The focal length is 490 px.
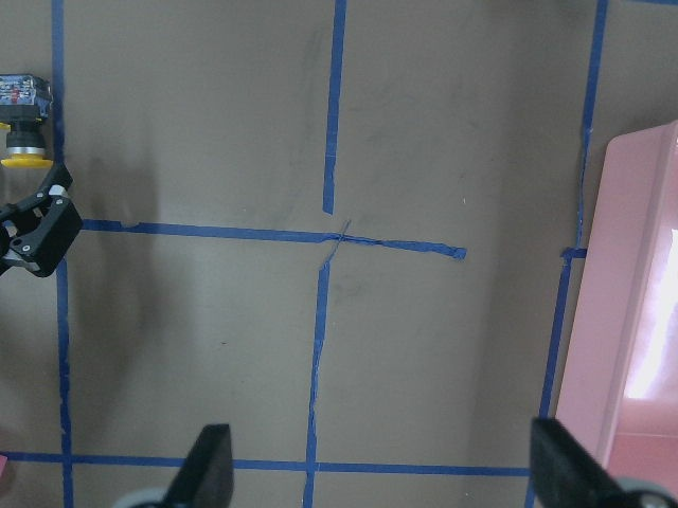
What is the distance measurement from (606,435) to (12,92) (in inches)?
22.20

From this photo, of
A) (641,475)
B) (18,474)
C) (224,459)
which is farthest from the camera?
(18,474)

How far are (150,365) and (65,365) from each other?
0.266 ft

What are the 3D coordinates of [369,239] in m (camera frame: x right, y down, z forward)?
(0.027, -0.015, 0.463)

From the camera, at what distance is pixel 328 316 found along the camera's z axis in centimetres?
47.4

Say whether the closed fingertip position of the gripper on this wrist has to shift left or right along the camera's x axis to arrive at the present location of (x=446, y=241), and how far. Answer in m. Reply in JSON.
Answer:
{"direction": "right", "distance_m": 0.088}

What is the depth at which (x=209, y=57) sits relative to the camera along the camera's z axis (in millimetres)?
428

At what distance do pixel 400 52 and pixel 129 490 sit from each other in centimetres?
49.9

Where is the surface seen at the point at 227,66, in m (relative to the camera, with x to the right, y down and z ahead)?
(-0.099, -0.166, 0.430)

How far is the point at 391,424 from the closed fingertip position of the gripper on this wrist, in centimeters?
35.7

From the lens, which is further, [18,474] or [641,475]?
[18,474]

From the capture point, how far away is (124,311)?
0.463 metres

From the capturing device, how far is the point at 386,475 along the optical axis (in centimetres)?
50.7

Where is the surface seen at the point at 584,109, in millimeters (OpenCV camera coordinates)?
(224, -135, 452)

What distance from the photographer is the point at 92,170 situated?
0.440 metres

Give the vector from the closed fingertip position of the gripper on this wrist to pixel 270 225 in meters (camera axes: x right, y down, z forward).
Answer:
(-0.077, -0.085, 0.295)

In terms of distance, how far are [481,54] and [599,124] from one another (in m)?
0.129

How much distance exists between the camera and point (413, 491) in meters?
0.511

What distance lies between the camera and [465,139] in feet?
1.479

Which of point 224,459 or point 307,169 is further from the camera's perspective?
point 307,169

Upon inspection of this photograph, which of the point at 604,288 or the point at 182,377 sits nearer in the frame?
the point at 604,288

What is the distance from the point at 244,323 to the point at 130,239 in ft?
0.425

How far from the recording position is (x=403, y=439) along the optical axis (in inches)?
19.71

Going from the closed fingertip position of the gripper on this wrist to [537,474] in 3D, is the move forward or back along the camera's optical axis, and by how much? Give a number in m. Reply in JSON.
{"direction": "back", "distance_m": 0.020}

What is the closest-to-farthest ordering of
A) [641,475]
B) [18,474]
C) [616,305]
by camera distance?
1. [616,305]
2. [641,475]
3. [18,474]

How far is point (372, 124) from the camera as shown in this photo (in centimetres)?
44.4

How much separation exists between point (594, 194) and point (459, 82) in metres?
0.168
